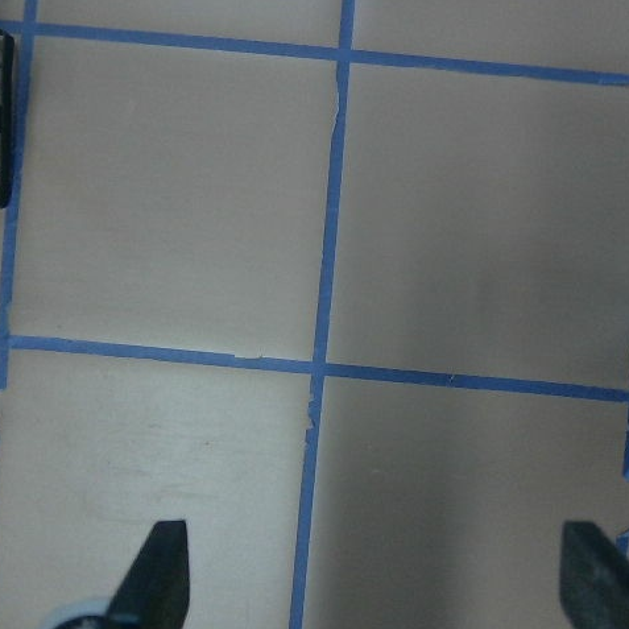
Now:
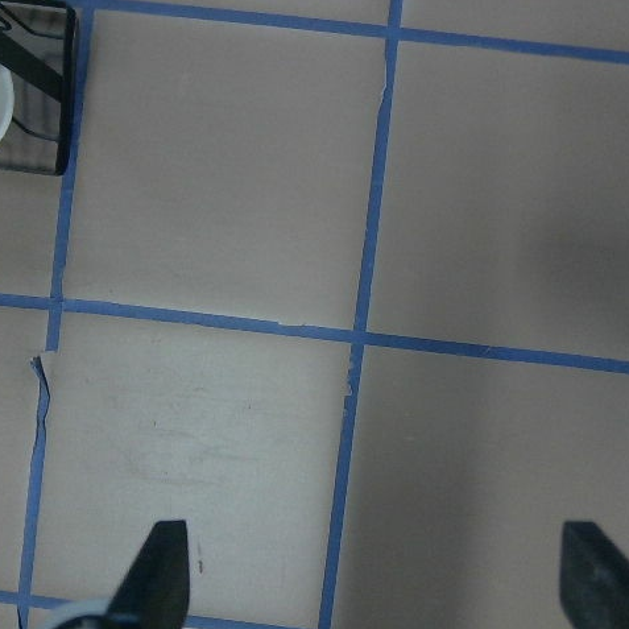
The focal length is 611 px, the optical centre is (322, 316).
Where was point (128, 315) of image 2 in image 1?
[78, 351]
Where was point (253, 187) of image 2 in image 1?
[205, 216]
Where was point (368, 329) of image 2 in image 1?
[328, 359]
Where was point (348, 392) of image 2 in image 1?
[309, 425]
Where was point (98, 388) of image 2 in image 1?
[49, 427]
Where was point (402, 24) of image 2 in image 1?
[353, 46]
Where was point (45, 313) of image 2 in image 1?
out of view
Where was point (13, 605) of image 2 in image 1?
out of view
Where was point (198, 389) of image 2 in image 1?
[153, 426]
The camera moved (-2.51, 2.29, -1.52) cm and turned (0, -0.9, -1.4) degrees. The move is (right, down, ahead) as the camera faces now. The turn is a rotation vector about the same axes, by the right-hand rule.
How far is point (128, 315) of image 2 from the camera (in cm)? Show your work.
Match in image 1: (78, 351)
Lens distortion: small
With the camera's turn undone = (78, 351) rotated by (0, 0.9, 1.4) degrees = (88, 345)
Parallax in x = 88 - 128 = -40 px
Pixels from centre = 88 - 322 = -234 px
Depth = (focal length * move right - pixels from centre * move ahead) / parallax = (611 * (-2.51) - (-234) * (-1.52)) / (-40) = (-1533.61 - 355.68) / (-40) = -1889.29 / (-40) = 47.2 cm
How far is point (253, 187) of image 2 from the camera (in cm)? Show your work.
Match in image 1: (205, 216)
Lens distortion: small
With the camera's turn undone = (205, 216) rotated by (0, 0.9, 1.4) degrees = (217, 214)
Parallax in x = 217 - 253 = -36 px
Pixels from centre = 217 - 322 = -105 px
Depth = (focal length * move right - pixels from centre * move ahead) / parallax = (611 * (-2.51) - (-105) * (-1.52)) / (-36) = (-1533.61 - 159.6) / (-36) = -1693.21 / (-36) = 47.0 cm
